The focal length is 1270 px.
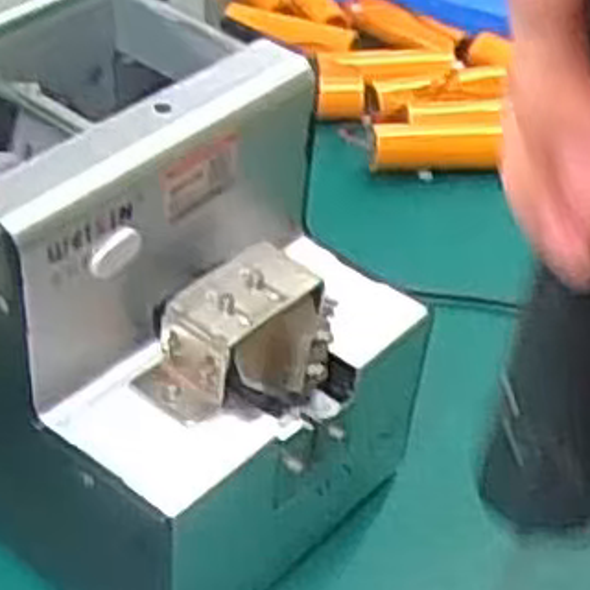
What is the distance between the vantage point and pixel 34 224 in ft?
1.064

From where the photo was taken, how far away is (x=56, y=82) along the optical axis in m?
0.431

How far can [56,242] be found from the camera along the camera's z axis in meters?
0.331

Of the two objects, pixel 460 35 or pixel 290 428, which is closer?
pixel 290 428

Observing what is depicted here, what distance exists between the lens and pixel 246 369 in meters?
0.368

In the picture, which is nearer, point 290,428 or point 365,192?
point 290,428

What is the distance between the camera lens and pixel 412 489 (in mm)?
463

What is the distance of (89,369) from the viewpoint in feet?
1.268

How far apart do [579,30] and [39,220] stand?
0.168m

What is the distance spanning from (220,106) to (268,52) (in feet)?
0.097

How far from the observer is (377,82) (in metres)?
0.641

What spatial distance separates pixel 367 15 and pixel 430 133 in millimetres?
107

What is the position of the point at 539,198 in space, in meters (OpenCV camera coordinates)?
(0.042, -0.017, 0.224)

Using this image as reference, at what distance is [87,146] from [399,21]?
366mm

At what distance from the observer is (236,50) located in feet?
1.330

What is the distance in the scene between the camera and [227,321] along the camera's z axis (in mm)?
366

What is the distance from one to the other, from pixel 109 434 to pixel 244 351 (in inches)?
1.91

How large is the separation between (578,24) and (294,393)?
199mm

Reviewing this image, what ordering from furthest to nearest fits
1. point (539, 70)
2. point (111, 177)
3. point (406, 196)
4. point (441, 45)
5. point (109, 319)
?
1. point (441, 45)
2. point (406, 196)
3. point (109, 319)
4. point (111, 177)
5. point (539, 70)

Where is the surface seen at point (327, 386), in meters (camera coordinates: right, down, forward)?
(0.010, 0.028, 0.391)

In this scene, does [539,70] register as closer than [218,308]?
Yes

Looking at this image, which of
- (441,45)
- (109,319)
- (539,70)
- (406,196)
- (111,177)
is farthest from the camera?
(441,45)

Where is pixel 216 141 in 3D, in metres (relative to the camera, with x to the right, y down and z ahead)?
(-0.023, -0.044, 0.370)
